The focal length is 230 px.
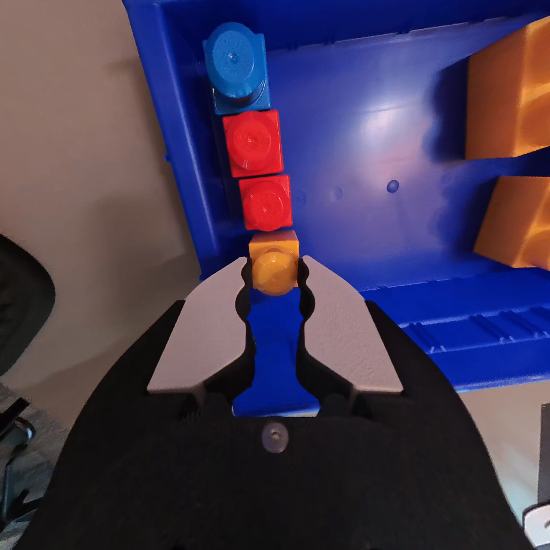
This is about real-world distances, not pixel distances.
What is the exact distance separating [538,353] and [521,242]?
3.05 inches

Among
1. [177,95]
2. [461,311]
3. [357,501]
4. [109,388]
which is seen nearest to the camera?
[357,501]

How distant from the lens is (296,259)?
5.65 inches

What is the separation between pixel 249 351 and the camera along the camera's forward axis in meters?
0.075

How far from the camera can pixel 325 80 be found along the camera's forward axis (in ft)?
0.500

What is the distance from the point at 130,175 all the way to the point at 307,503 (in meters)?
0.207

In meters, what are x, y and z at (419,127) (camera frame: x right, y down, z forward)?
(0.104, -0.106, 0.167)

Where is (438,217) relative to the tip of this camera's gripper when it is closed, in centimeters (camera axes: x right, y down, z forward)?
(13.8, -4.0, 5.0)

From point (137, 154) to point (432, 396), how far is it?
212mm

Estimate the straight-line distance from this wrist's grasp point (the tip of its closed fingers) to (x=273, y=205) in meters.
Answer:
0.034

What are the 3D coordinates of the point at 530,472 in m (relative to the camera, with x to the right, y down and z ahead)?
(0.452, 0.348, 0.407)

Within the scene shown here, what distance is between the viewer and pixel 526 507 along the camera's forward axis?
471 mm

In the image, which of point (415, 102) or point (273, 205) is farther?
point (415, 102)

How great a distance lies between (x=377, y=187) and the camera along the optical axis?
18.2 centimetres

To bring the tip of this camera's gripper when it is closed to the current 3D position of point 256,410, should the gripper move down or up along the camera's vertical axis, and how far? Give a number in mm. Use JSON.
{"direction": "down", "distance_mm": 89}

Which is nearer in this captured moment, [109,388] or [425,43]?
[109,388]

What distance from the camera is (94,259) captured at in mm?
196

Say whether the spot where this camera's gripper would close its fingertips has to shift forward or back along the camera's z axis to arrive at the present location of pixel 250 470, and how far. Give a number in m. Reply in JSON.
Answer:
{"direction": "back", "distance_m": 0.099}

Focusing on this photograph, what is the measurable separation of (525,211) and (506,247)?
2.8 cm

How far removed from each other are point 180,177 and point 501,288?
0.866ft

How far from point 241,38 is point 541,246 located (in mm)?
220

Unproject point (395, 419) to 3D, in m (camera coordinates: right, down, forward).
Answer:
(0.029, 0.035, 0.056)

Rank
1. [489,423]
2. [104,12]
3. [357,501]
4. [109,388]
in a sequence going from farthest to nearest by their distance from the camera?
1. [489,423]
2. [104,12]
3. [109,388]
4. [357,501]

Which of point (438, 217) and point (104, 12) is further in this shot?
point (438, 217)

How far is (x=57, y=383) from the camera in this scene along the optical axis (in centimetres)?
24.9

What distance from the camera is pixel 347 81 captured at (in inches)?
6.04

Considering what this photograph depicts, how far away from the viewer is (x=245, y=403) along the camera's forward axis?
5.52 inches
